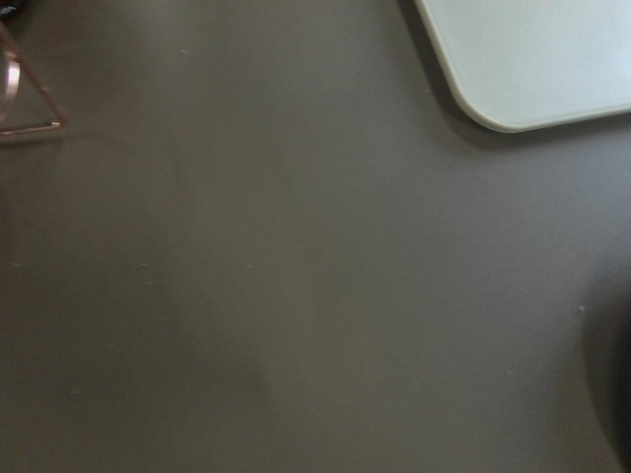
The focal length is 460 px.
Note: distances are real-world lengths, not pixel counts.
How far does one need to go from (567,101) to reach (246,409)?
29.0cm

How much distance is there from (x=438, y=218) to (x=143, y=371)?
0.19 m

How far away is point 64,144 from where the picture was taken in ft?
0.84

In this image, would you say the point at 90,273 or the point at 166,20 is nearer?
the point at 90,273

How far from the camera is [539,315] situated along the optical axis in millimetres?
273

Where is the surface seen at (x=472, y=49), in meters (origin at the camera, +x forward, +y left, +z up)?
(0.315, -0.108, 0.131)

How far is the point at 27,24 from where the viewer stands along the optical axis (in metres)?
0.27

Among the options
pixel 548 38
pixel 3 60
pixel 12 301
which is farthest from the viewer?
pixel 548 38

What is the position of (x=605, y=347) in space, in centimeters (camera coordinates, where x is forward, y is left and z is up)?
(27.4, -17.4, -6.5)

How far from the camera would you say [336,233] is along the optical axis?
0.27m

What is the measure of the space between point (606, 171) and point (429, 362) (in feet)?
0.60

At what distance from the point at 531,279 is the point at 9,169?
30.6 centimetres

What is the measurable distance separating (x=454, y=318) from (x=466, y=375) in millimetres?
32

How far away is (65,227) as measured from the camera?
0.25 meters

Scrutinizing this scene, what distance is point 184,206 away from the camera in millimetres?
259

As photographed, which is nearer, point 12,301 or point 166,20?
point 12,301

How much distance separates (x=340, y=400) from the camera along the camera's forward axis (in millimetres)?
245

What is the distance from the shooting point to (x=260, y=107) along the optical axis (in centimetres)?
28.1

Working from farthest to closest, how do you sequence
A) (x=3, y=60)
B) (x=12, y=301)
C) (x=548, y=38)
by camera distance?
(x=548, y=38), (x=3, y=60), (x=12, y=301)

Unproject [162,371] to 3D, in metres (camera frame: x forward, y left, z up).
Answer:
(0.235, 0.079, -0.068)

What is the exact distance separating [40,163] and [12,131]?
2.5cm

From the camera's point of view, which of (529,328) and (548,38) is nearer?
(529,328)

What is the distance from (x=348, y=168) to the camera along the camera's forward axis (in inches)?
11.03
